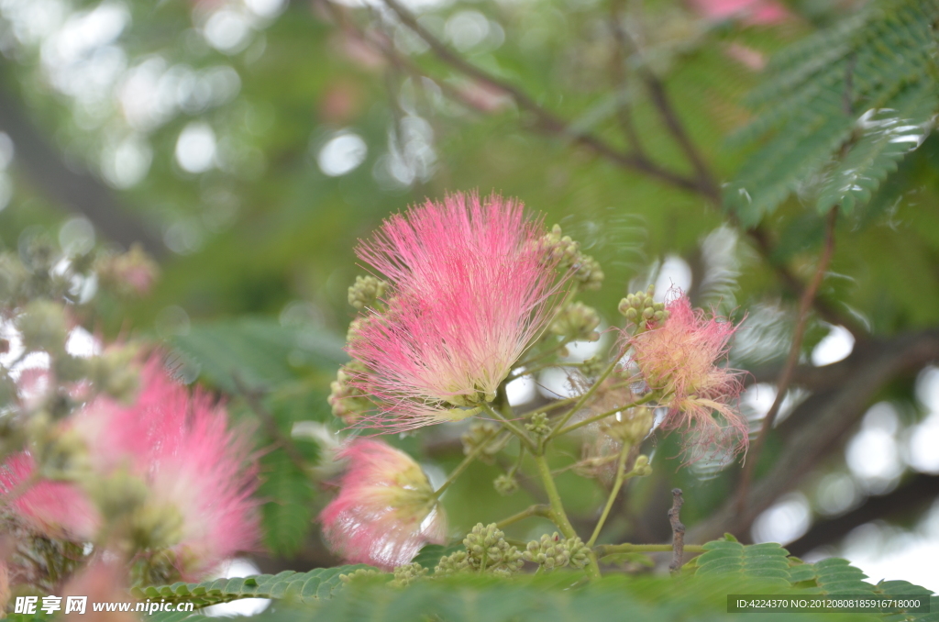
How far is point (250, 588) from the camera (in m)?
1.117
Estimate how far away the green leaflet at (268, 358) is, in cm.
121.8
